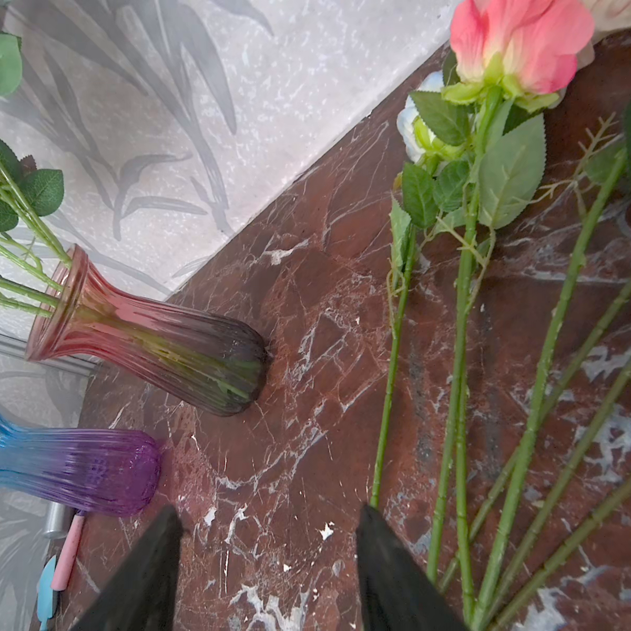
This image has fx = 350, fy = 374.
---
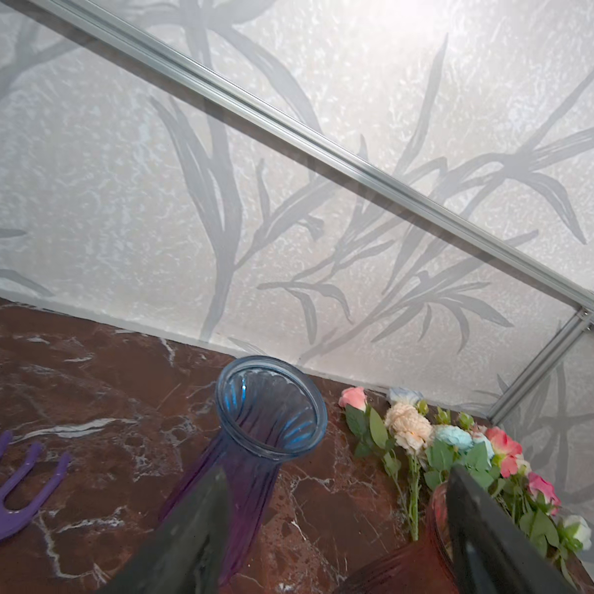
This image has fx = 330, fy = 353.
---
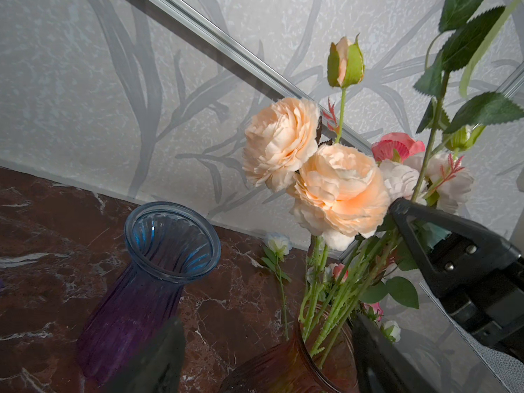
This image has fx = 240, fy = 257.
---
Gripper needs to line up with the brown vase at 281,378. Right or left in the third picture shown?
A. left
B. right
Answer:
B
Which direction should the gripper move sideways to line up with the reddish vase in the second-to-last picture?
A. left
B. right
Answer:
B
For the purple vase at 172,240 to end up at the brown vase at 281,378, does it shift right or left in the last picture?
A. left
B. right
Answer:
B
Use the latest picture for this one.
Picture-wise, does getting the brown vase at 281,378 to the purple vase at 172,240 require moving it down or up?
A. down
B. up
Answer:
B
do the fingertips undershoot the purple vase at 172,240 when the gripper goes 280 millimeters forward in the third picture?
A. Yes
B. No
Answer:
B
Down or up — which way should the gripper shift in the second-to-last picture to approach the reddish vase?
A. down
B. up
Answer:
A
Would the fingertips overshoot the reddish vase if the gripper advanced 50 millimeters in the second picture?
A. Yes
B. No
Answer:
B
